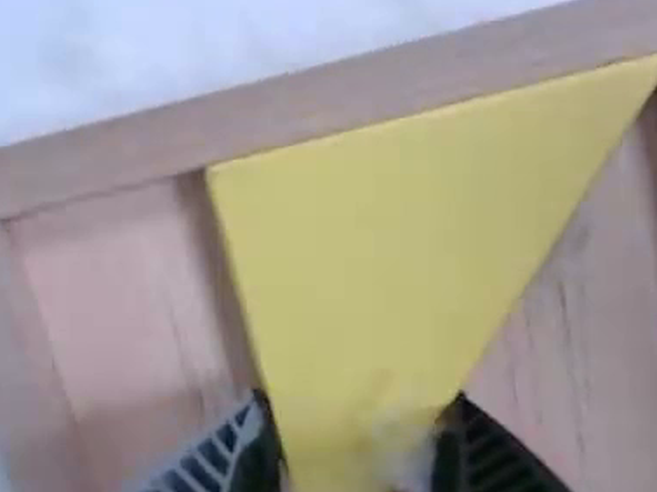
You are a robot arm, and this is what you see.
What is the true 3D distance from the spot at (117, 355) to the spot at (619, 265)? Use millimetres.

~97 mm

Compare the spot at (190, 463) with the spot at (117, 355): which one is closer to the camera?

the spot at (190, 463)

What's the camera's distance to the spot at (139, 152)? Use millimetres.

It's roughly 143 mm from the lens.

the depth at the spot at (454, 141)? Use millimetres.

It's roughly 143 mm from the lens.

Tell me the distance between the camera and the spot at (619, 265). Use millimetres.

Depth: 150 mm.

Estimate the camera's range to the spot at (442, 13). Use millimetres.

Maybe 154 mm.

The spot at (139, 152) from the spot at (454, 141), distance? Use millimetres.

Best guess: 57 mm.

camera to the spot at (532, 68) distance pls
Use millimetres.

Roughly 145 mm.

